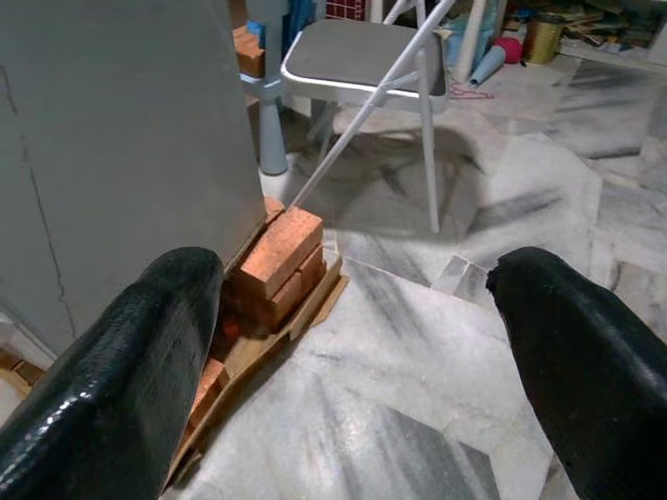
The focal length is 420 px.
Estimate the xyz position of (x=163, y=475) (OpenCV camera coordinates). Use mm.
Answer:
(-32, 43, 81)

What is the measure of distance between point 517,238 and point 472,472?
2.032 feet

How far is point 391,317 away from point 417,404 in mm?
203

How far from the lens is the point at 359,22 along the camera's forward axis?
1.13 m

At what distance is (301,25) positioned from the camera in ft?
3.59

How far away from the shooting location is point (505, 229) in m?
1.16

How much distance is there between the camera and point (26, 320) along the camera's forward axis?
1.457 ft

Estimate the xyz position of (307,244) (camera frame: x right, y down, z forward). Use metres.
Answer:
(-0.051, -0.004, 0.885)

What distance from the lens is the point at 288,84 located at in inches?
36.06

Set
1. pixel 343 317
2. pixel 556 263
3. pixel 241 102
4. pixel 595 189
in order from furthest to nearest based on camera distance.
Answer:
1. pixel 595 189
2. pixel 343 317
3. pixel 241 102
4. pixel 556 263

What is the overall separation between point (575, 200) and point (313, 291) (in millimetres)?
835

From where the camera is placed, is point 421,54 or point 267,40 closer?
point 421,54

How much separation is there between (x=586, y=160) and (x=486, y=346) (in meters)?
0.83

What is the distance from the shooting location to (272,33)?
1084mm

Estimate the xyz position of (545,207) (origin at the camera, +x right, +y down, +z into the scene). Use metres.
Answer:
(0.612, -0.110, 1.222)

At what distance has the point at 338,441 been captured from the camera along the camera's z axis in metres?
0.79

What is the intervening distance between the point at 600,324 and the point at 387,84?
0.85 meters

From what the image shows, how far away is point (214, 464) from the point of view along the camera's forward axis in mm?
763

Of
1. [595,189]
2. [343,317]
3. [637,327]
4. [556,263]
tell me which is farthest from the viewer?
[595,189]

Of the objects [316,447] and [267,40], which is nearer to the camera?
[316,447]

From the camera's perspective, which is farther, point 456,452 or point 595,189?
point 595,189

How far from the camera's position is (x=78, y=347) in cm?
6.5

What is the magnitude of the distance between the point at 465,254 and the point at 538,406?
1052 mm
